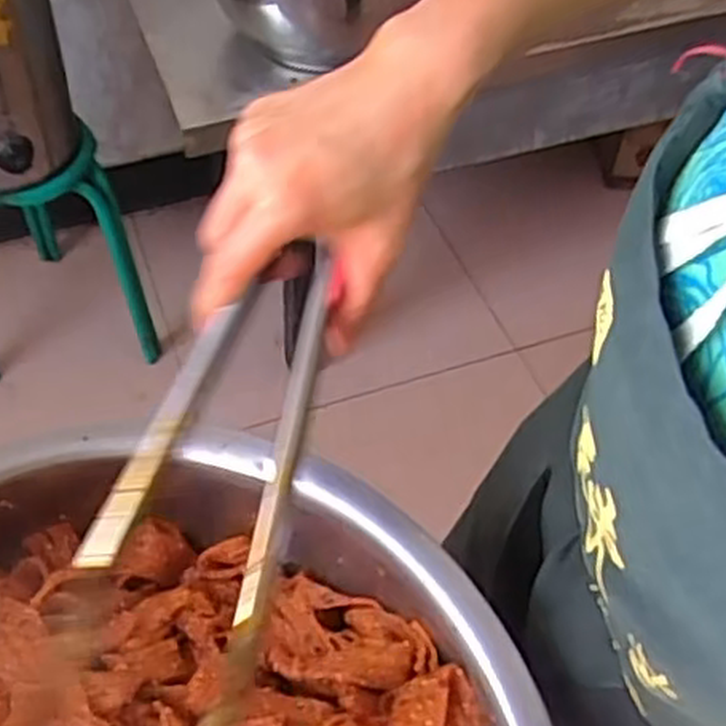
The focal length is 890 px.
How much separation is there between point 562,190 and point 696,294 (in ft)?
5.34

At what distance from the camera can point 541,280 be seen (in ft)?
5.69

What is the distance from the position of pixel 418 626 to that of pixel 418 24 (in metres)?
0.30

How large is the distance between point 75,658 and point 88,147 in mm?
1010

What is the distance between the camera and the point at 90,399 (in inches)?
63.19

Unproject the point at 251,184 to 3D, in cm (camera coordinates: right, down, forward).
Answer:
(-4.6, -7.2, 35.6)

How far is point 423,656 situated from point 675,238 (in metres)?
0.29

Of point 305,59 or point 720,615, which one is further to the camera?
point 305,59

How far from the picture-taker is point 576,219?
1.83m

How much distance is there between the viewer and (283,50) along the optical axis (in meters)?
1.12

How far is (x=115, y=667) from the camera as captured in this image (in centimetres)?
45.4

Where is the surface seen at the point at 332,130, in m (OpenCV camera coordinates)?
(-0.013, -0.093, 0.352)

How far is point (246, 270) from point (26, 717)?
0.800 ft

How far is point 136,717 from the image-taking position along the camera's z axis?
43.0 cm

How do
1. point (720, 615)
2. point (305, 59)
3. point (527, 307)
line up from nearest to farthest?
point (720, 615), point (305, 59), point (527, 307)

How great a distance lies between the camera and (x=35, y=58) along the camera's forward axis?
1.17m

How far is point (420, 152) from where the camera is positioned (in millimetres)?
359

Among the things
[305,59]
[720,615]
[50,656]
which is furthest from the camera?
[305,59]

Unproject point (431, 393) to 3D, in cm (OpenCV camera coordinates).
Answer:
(12.0, 5.4, 163.2)

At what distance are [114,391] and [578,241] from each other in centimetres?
95.1

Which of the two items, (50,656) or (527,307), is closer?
(50,656)

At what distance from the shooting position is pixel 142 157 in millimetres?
1774
